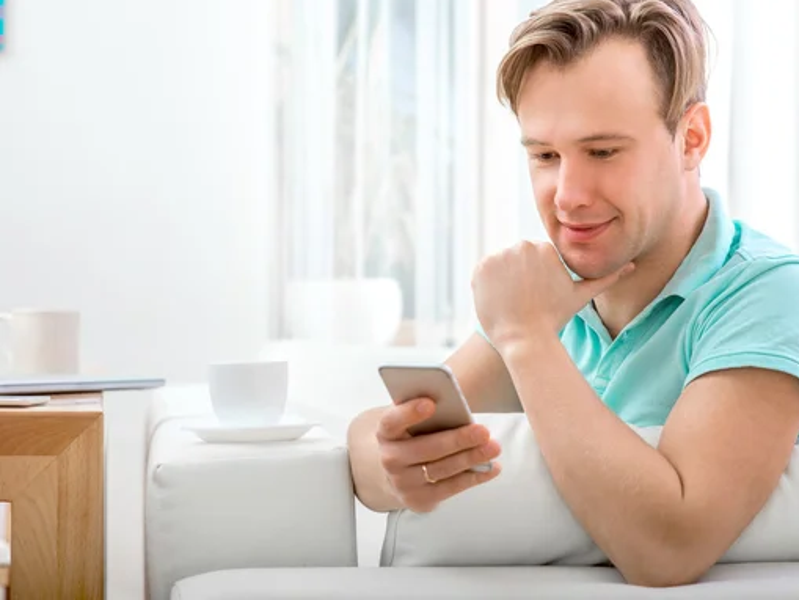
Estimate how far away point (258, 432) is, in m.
1.199
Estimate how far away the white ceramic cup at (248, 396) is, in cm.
125.9
